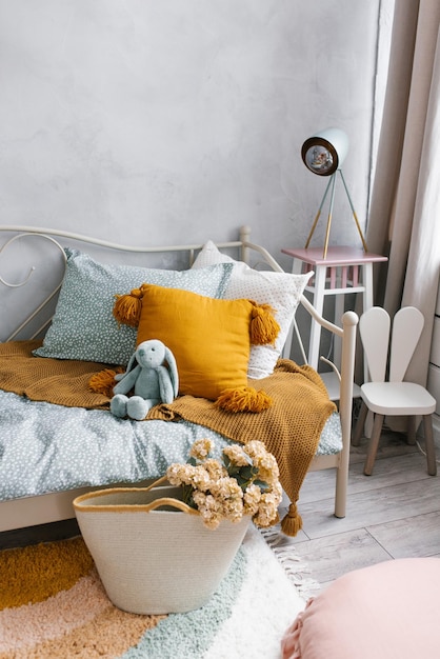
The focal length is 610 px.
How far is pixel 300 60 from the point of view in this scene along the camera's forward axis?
8.00 ft

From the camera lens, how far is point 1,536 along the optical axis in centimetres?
191

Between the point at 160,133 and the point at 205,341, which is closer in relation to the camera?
the point at 205,341

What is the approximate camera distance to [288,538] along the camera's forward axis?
6.26 feet

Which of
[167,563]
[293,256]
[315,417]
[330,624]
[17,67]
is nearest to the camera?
[330,624]

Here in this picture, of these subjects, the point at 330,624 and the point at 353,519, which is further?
the point at 353,519

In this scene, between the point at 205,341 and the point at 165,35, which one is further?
the point at 165,35

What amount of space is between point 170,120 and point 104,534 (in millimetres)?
1544

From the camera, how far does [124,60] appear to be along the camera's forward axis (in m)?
2.22

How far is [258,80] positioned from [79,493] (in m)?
1.69

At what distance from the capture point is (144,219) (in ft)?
7.85

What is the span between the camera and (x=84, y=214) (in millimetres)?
2318

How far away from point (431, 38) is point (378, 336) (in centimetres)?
109

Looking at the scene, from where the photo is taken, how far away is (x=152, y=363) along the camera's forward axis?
1.79 meters

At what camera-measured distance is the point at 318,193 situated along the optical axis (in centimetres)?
260

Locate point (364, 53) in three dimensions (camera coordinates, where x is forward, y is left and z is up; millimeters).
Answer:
(2516, -594, 1134)

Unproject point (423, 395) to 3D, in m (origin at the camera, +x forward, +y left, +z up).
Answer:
(2.28, -0.76, -0.24)

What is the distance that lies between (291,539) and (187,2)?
191 cm

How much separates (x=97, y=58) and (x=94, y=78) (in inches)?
2.7

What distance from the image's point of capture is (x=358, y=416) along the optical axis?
2668mm

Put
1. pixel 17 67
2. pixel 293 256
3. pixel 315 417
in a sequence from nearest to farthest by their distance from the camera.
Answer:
pixel 315 417
pixel 17 67
pixel 293 256

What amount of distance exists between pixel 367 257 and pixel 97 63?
124cm

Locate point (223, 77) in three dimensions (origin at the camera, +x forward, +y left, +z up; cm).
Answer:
(235, -1, 97)
